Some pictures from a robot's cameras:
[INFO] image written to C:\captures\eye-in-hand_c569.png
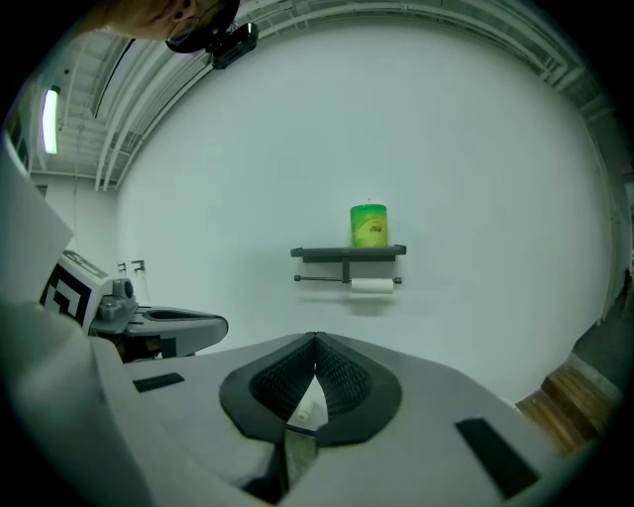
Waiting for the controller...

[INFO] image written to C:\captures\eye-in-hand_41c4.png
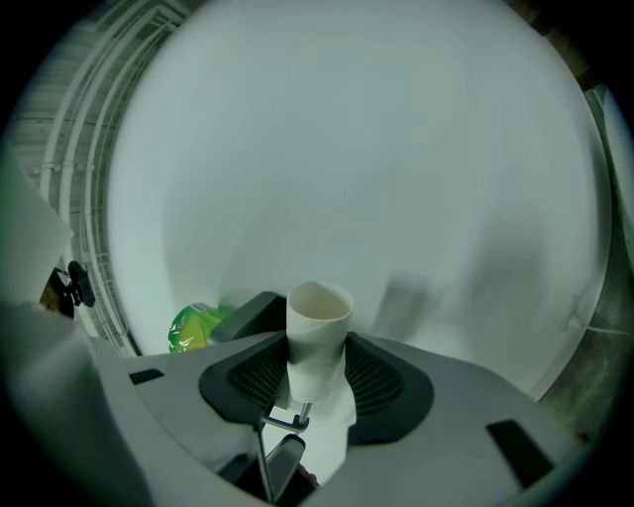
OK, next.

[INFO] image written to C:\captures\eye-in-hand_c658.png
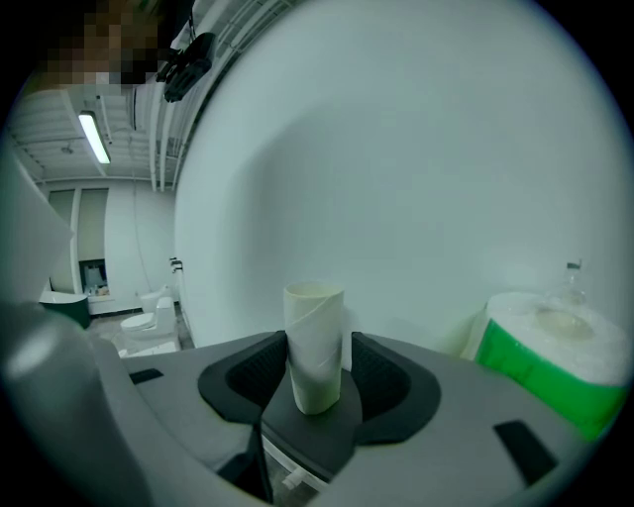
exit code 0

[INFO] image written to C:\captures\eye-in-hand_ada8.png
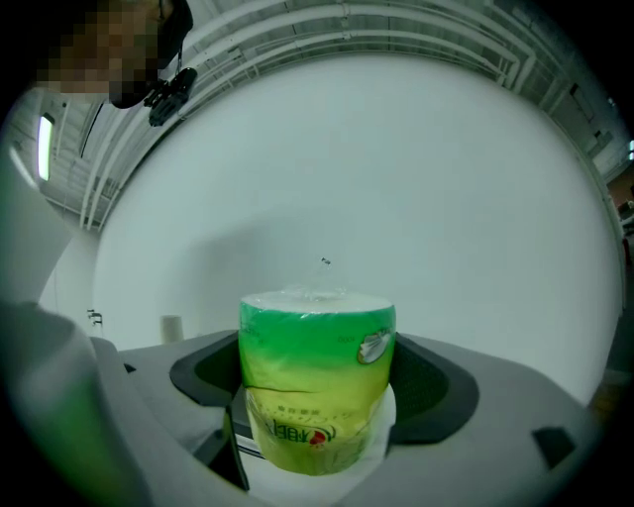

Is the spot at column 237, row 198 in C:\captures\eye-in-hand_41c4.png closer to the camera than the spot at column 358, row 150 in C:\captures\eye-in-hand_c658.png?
no
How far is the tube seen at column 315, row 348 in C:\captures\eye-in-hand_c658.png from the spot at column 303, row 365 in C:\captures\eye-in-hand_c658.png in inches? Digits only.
0.8
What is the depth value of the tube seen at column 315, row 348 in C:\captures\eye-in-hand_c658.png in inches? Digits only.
3.6
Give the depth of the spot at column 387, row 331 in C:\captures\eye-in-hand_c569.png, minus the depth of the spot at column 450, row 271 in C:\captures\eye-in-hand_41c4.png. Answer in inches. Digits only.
11.9
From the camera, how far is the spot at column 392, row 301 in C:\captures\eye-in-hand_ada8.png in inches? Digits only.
6.6
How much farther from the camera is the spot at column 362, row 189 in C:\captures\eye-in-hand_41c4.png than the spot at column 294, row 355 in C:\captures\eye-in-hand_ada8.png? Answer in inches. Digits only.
3.2
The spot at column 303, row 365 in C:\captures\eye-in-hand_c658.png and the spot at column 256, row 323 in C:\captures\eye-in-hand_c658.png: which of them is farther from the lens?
spot at column 256, row 323 in C:\captures\eye-in-hand_c658.png
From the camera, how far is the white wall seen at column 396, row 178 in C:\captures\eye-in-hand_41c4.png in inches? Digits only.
4.7
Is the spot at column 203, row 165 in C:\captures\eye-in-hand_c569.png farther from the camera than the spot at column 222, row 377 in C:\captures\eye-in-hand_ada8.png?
yes
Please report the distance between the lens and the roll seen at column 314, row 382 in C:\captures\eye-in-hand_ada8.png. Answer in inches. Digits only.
1.8
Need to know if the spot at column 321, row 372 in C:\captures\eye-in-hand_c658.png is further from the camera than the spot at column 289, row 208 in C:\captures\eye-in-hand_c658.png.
no
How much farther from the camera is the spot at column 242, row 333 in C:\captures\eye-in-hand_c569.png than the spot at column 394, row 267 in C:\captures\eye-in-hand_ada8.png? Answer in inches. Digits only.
16.1
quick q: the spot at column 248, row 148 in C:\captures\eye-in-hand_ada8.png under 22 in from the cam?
yes
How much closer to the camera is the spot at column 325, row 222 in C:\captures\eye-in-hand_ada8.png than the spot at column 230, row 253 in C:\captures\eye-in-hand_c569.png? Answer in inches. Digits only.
14.0
